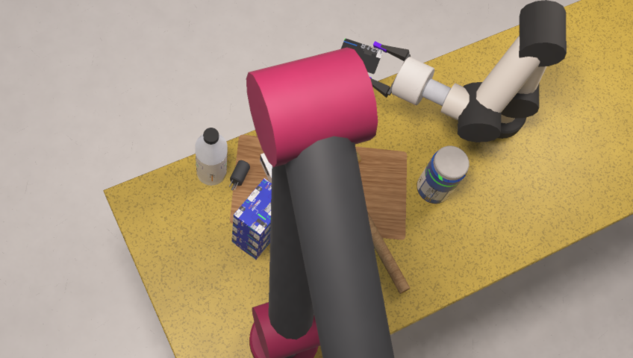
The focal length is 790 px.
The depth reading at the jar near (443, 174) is 1.58 m.
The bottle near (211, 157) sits 1.54 m from the camera.
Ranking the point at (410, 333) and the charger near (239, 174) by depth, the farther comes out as the point at (410, 333).
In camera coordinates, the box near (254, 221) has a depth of 1.47 m.
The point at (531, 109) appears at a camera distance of 1.67 m.
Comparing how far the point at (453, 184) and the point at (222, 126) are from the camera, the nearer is the point at (453, 184).
